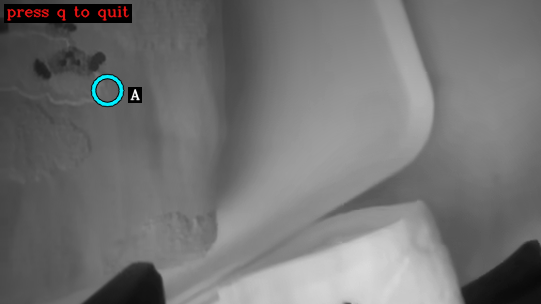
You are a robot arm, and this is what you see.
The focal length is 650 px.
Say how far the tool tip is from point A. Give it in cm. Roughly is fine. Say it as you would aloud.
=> thirteen centimetres
